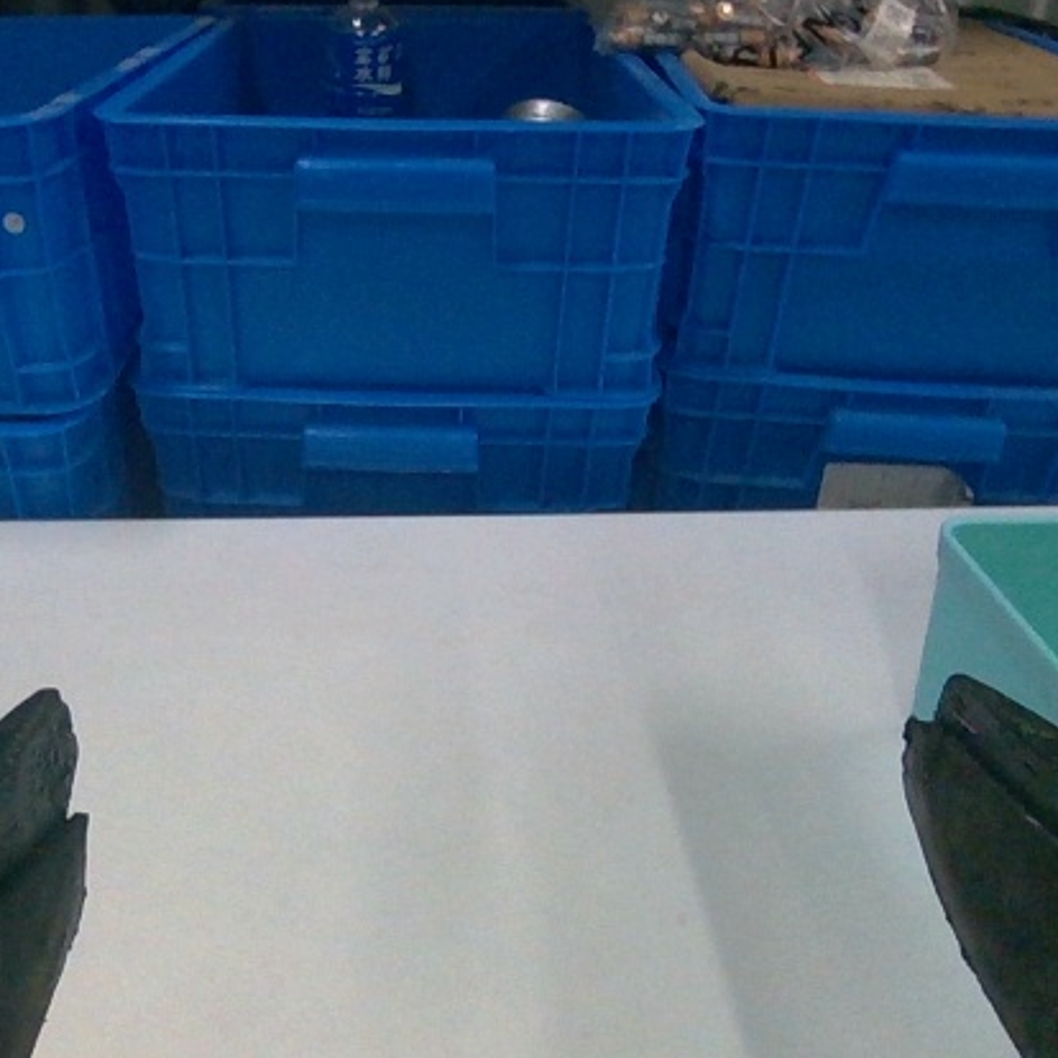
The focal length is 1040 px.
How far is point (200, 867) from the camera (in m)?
0.387
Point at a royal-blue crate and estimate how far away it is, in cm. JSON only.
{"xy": [451, 246], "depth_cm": 56.1}
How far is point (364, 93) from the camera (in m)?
0.825
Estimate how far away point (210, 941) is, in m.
0.360
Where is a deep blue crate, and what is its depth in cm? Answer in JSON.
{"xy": [888, 246], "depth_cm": 59.5}
